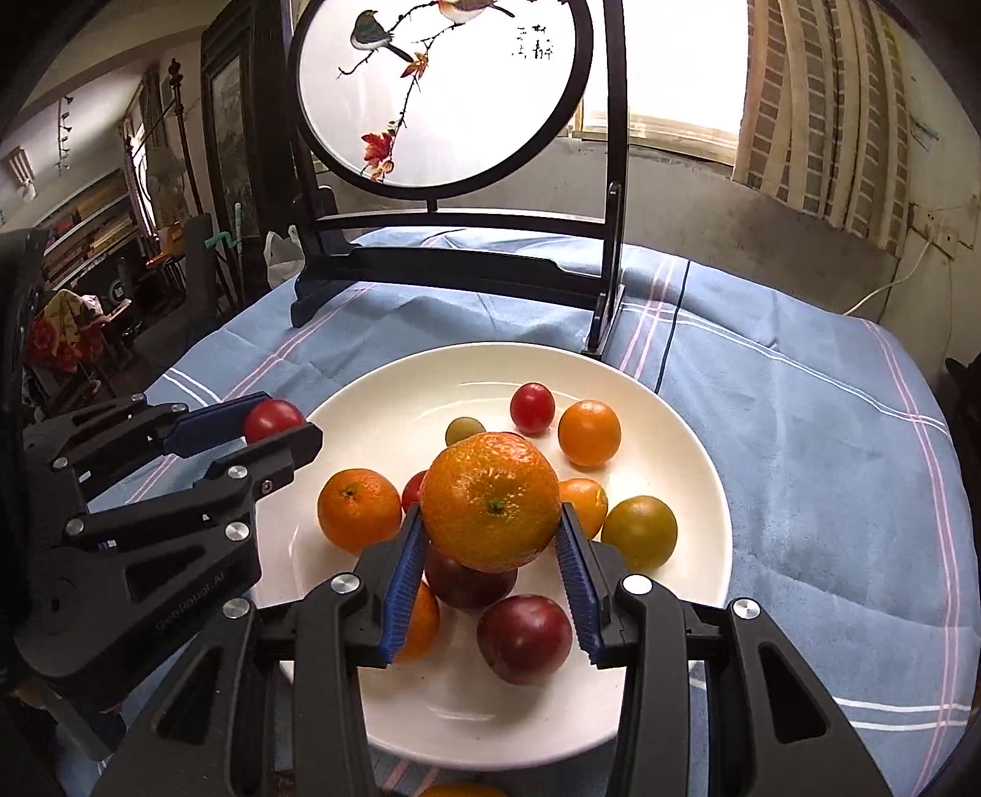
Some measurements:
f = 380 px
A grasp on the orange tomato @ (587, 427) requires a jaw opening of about 4 cm.
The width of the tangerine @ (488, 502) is 4 cm.
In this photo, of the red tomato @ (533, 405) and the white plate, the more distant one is the red tomato.
